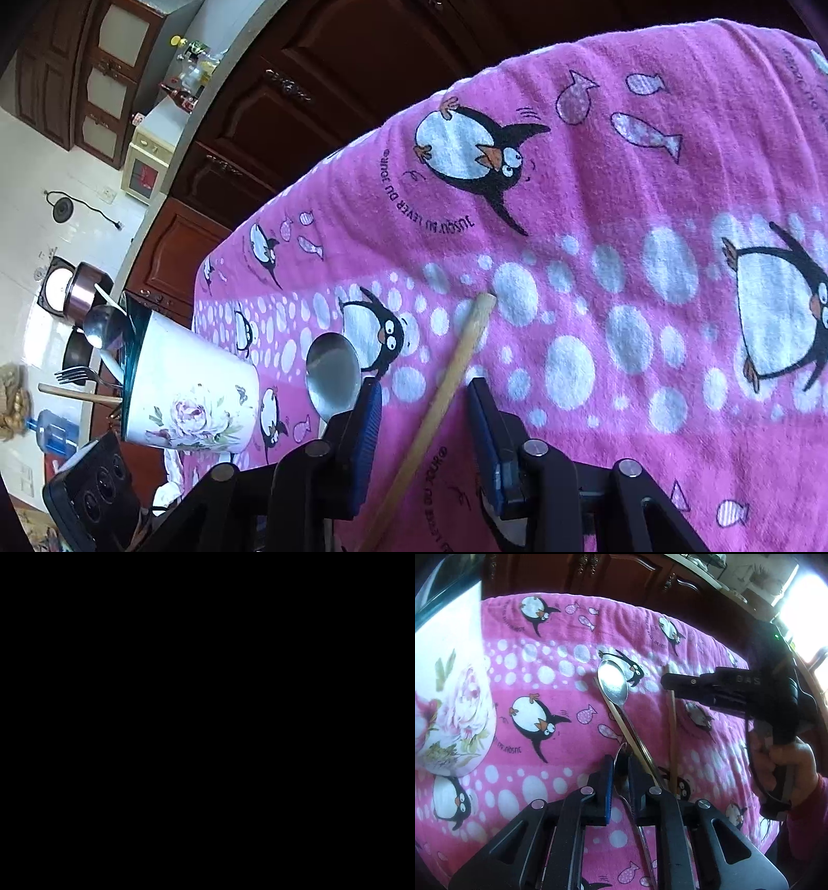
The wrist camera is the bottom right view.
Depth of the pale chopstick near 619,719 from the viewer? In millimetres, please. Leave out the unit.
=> 147
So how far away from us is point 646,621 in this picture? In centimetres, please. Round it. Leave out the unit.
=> 19
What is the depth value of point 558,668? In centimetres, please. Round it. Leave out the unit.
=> 15
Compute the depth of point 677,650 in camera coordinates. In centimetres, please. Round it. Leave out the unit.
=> 22
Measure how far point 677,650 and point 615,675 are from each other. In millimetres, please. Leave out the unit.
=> 122
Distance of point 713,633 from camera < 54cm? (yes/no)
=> no
